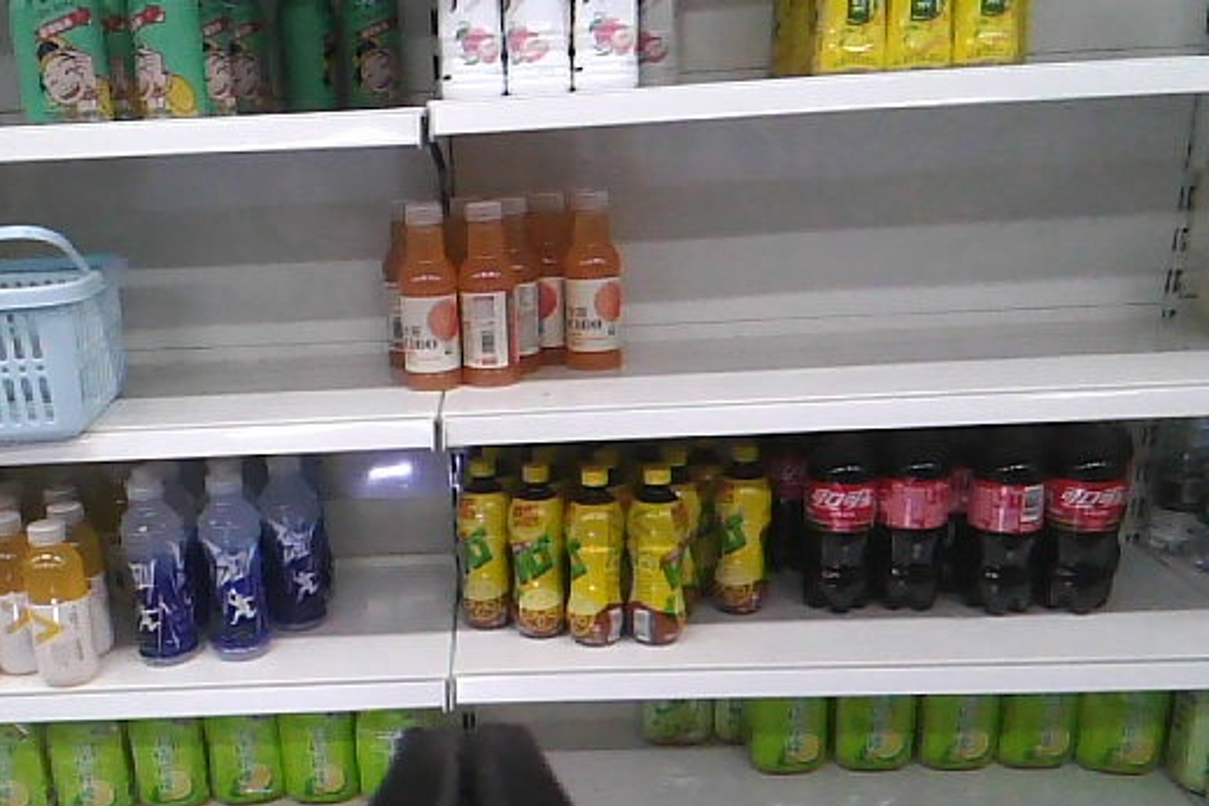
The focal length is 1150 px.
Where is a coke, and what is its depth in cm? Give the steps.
Position in the image: (839, 471)
Edge pixels: (804, 521), (874, 521)
Span in the image = 874 - 804 = 70 px
True span ~ 7.7 cm
Depth = focal length * true span / span in the image = 1150 * 7.7 / 70 = 126.5 cm
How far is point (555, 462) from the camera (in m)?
1.304
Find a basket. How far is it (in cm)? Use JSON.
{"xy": [15, 359], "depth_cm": 111.3}
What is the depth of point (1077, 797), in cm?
141.9
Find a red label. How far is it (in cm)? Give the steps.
Position in the image: (1086, 506)
Edge pixels: (1047, 506), (1126, 506)
Span in the image = 1126 - 1047 = 79 px
True span ~ 8.4 cm
Depth = focal length * true span / span in the image = 1150 * 8.4 / 79 = 122.3 cm
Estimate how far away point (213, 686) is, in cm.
128.4
